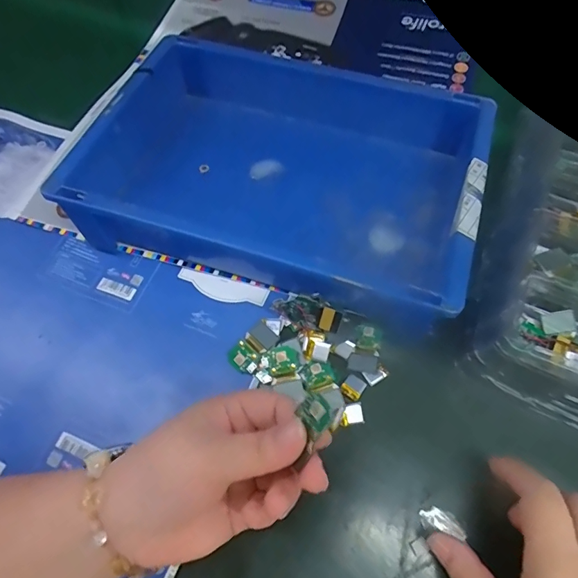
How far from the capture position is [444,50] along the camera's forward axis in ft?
1.601

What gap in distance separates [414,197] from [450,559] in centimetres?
26.8

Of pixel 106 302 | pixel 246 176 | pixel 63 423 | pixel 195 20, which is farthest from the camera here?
pixel 195 20

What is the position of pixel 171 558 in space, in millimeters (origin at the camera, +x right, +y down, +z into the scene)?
(-61, 141, 222)

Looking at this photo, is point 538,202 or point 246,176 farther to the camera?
point 246,176

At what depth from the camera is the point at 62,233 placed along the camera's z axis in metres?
0.370

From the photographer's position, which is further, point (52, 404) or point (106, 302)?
point (106, 302)

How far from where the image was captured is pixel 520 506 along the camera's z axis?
9.17 inches

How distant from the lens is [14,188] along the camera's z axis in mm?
387

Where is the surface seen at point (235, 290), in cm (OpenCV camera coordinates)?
(-4.3, 0.1, 34.1)

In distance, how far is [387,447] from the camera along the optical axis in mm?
306

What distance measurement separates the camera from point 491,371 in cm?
27.9

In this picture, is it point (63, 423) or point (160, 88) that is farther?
point (160, 88)

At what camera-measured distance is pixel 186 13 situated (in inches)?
21.16

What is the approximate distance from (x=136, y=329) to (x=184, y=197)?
115 mm

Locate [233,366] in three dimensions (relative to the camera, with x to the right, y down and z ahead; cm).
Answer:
(-4.0, 5.6, 31.1)

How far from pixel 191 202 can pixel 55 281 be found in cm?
13.0

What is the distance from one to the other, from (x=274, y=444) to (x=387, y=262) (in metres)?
0.176

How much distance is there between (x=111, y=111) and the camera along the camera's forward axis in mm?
357

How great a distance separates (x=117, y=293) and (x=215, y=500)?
19.4cm

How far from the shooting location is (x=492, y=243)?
0.331 m

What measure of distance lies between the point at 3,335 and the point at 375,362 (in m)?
0.294

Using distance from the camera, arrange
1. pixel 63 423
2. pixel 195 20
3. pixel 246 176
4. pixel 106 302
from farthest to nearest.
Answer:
pixel 195 20, pixel 246 176, pixel 106 302, pixel 63 423
